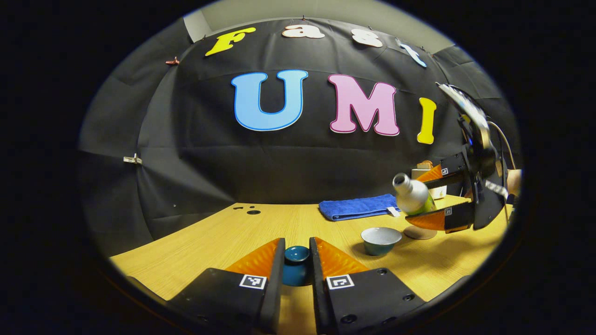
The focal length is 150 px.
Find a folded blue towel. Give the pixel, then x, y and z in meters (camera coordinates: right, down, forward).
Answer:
(357,207), at (0.213, 0.154, 0.497)

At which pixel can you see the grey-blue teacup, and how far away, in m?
(381,240), 0.230 m

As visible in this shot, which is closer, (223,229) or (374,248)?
(374,248)

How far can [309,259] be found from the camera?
0.324ft

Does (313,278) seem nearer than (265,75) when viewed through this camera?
Yes

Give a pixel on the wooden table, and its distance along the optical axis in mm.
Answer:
[223, 241], 271 mm

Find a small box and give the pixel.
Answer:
[440, 191]

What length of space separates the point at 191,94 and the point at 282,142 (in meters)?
0.535

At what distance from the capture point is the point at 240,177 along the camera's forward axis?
0.597 meters

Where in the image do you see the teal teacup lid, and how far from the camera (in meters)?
[296,264], 0.096 meters

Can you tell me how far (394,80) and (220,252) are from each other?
1.070 m

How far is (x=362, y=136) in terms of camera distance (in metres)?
0.598

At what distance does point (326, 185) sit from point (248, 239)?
419mm

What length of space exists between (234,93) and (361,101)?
56.0cm

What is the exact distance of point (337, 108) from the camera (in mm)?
569

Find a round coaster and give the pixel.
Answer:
(419, 231)

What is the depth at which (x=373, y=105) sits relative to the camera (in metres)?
0.572

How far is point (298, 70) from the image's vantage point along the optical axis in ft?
1.713

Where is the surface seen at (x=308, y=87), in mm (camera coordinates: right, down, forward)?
(41, -397, 545)

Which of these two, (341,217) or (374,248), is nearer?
(374,248)

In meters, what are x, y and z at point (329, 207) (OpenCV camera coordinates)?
(0.115, 0.160, 0.528)

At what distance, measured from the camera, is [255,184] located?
2.004 ft

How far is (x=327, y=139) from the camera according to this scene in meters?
0.591
